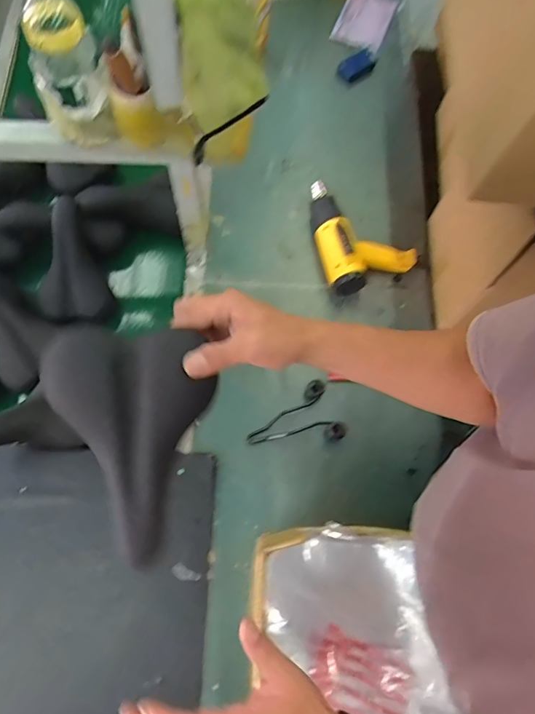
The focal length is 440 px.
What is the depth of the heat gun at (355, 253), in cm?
96.5
